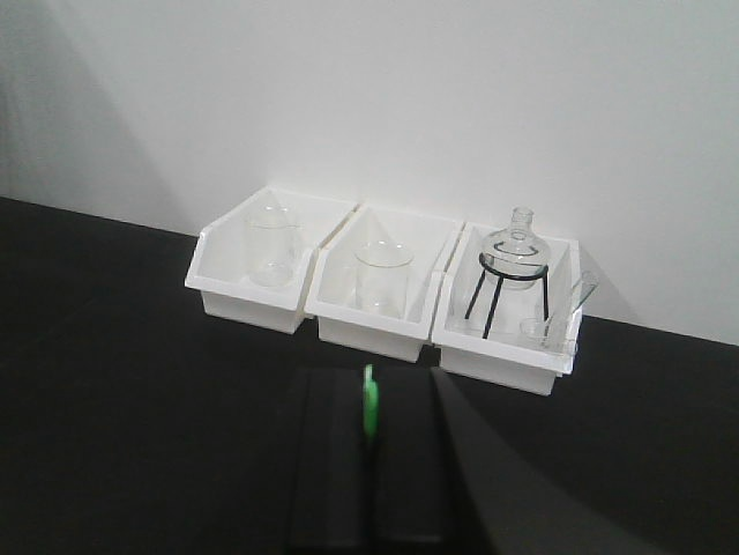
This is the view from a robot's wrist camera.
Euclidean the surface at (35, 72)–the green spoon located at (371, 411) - 104.8 cm
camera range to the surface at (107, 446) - 55.4 cm
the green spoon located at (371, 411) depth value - 10.2 cm
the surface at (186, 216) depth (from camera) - 96.9 cm
